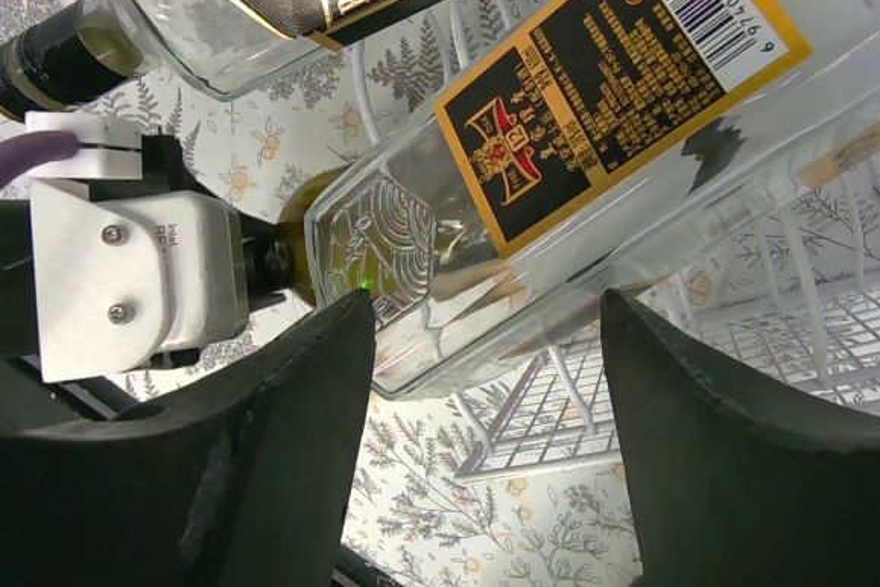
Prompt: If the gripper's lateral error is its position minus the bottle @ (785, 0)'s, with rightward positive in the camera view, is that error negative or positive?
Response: negative

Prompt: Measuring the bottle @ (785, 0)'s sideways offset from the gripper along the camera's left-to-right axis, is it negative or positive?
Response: positive

